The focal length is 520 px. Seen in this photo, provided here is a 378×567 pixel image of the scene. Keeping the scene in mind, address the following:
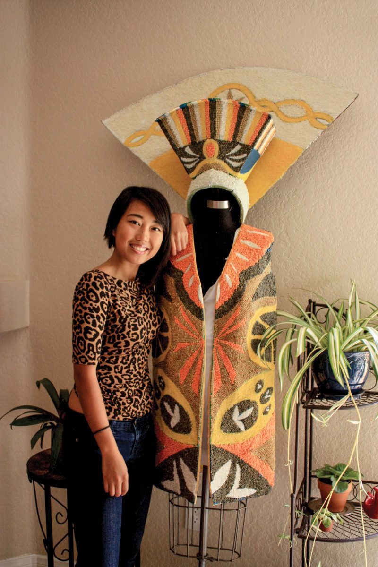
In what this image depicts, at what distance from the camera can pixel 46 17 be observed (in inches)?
76.8

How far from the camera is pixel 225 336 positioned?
4.53ft

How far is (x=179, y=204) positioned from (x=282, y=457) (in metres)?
0.96

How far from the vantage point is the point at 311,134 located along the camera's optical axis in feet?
5.42

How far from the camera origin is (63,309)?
6.53 feet

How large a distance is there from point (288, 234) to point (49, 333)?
974 millimetres

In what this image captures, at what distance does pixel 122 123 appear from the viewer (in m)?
1.81

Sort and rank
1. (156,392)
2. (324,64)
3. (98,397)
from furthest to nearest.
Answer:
(324,64)
(156,392)
(98,397)

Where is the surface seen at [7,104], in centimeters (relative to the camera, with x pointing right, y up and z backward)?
(-67, 66, -191)

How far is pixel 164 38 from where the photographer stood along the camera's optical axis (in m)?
1.86

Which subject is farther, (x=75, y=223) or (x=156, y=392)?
(x=75, y=223)

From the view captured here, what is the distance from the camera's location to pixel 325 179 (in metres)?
1.75

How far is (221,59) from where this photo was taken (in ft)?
5.92

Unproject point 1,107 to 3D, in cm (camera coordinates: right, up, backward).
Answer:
(-68, 64, -190)

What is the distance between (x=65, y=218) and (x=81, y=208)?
0.07m

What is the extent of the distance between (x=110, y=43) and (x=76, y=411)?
1.35m

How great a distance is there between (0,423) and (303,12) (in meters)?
1.82

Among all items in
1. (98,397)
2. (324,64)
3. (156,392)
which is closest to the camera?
(98,397)

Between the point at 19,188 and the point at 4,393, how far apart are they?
0.78 m

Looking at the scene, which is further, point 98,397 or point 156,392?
point 156,392

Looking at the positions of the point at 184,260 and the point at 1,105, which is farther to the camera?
the point at 1,105

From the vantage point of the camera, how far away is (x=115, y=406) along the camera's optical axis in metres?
1.31

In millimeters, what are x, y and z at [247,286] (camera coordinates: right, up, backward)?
(157, -7, -1385)
